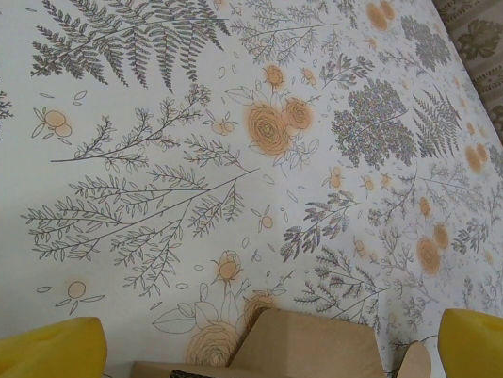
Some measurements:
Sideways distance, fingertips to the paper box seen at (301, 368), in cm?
Something like 2.4 cm right.
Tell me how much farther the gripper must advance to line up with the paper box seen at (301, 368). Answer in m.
Around 0.100 m to go.
